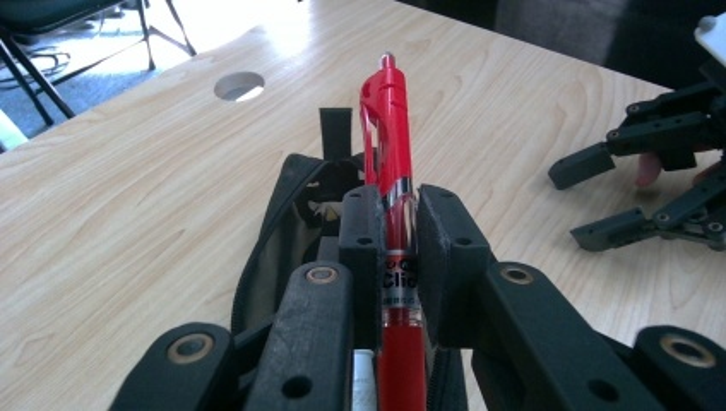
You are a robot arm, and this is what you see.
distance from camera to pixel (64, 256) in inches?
9.8 inches
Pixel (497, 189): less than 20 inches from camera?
Yes
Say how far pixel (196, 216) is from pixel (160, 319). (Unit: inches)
3.0 inches
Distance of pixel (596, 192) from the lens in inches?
10.9 inches
